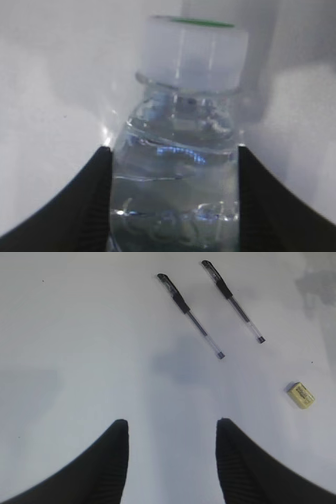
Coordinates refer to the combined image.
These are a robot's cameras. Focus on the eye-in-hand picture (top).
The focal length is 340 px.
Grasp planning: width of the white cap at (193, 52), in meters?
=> Somewhere near 0.040 meters.
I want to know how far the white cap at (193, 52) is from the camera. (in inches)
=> Approximately 5.2 inches.
